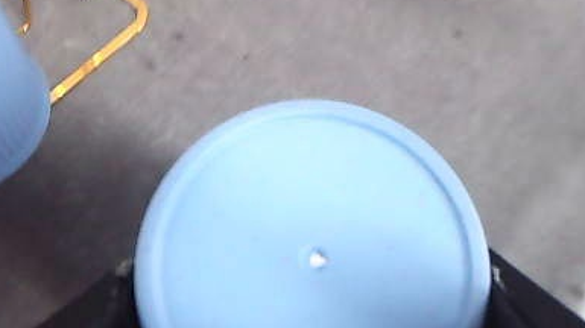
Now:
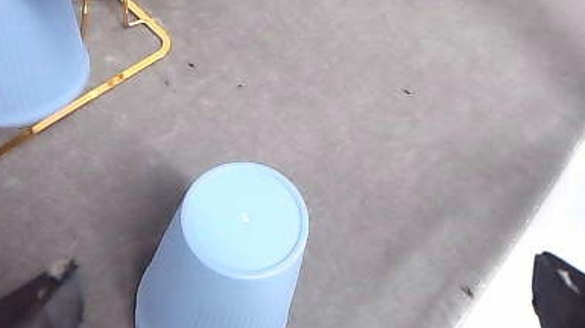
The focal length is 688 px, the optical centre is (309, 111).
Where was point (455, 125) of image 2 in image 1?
[524, 70]
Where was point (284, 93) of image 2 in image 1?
[305, 58]
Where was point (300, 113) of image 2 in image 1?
[328, 82]
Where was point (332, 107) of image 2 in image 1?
[367, 68]
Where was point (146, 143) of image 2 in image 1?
[136, 153]
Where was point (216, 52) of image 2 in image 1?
[209, 15]
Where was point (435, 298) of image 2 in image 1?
hidden
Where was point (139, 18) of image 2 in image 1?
out of view
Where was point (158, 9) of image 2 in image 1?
out of view
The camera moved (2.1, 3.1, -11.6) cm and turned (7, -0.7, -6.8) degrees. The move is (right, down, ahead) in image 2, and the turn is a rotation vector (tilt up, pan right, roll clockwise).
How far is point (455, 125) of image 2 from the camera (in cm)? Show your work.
In image 1: (524, 70)
Lens distortion: small
Without the rotation = (524, 70) rotated by (-7, 0.7, 6.8) degrees = (532, 180)
Shift in x = 532 - 455 = 77 px
Pixels from centre = 532 - 309 = 223 px
Depth = (focal length · move right - pixels from centre · move ahead) / shift = (688 · 2.1 - 223 · (-11.6)) / 77 = (1444.8 - (-2586.8)) / 77 = 4031.6 / 77 = 52.4 cm
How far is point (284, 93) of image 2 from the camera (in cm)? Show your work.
In image 1: (305, 58)
Lens distortion: small
Without the rotation = (305, 58) rotated by (-7, 0.7, 6.8) degrees = (315, 142)
Shift in y = 142 - 93 = 49 px
Pixels from centre = 142 - 111 = 31 px
Depth = (focal length · move down - pixels from centre · move ahead) / shift = (688 · 3.1 - 31 · (-11.6)) / 49 = (2132.8 - (-359.6)) / 49 = 2492.4 / 49 = 50.9 cm
